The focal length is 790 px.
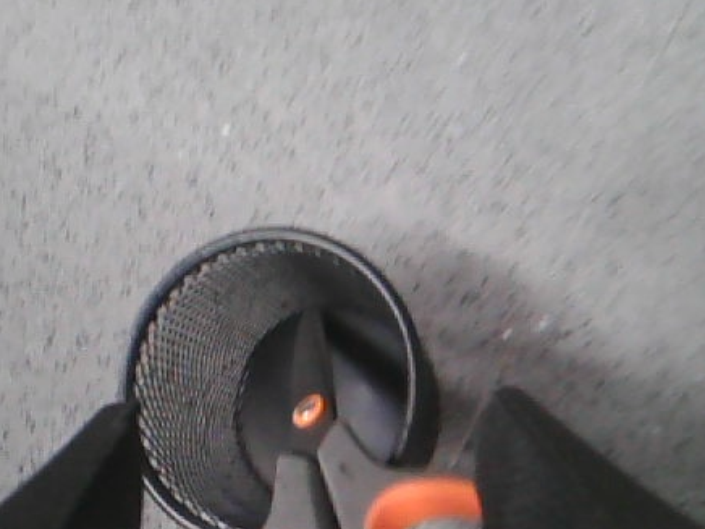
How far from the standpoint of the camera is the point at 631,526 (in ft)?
0.260

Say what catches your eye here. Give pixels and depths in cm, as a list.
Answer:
- bucket (194, 369): 26.5 cm

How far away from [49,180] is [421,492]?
265 millimetres

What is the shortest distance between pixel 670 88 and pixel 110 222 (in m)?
0.243

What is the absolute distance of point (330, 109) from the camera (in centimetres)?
34.8

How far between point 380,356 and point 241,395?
0.059 metres

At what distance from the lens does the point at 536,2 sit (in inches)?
13.44

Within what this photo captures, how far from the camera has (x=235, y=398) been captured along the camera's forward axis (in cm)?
29.4

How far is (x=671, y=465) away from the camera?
0.286m

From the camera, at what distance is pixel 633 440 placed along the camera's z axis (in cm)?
29.0

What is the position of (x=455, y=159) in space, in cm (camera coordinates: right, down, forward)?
(4.3, -4.4, 33.1)

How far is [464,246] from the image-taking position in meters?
0.321

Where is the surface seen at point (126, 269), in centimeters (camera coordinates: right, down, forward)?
(-10.0, 0.2, 34.6)

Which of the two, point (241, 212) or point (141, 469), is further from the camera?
point (241, 212)

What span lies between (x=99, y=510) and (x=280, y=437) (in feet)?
0.669

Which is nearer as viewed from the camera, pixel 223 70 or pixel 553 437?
pixel 553 437

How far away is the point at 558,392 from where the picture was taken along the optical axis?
0.300m

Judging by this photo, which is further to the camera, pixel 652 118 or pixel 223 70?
pixel 223 70
